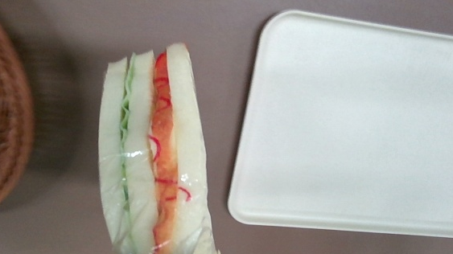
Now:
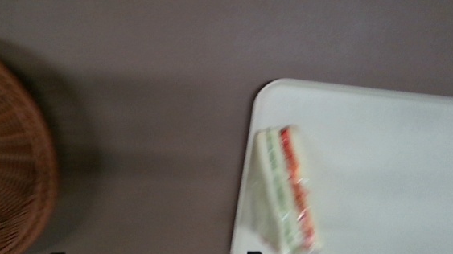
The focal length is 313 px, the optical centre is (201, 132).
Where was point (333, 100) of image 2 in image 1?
[344, 35]
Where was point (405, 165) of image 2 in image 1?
[410, 108]
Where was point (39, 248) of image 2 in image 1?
[15, 204]
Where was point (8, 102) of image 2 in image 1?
out of view
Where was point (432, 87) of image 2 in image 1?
[447, 23]
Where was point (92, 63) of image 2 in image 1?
out of view
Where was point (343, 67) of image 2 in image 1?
out of view
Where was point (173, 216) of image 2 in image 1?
hidden
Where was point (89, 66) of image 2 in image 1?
out of view
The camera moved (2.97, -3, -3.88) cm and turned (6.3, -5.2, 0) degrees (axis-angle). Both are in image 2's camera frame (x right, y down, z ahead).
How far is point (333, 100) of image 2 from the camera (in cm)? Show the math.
Match in image 1: (344, 35)
Lens distortion: small
Without the rotation = (344, 35) rotated by (-6.3, 5.2, 0) degrees = (375, 68)
Disparity in x = 375 - 333 = 42 px
Pixels from centre = 375 - 201 = 174 px
Depth = (focal length * move right - pixels from centre * move ahead) / disparity = (313 * 2.97 - 174 * (-3.88)) / 42 = (929.61 - (-675.12)) / 42 = 1604.73 / 42 = 38.2 cm
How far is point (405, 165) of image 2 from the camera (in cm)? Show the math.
Match in image 1: (410, 108)
Lens distortion: small
Without the rotation = (410, 108) rotated by (-6.3, 5.2, 0) degrees = (453, 142)
Disparity in x = 453 - 405 = 48 px
Pixels from centre = 453 - 201 = 252 px
Depth = (focal length * move right - pixels from centre * move ahead) / disparity = (313 * 2.97 - 252 * (-3.88)) / 48 = (929.61 - (-977.76)) / 48 = 1907.37 / 48 = 39.7 cm
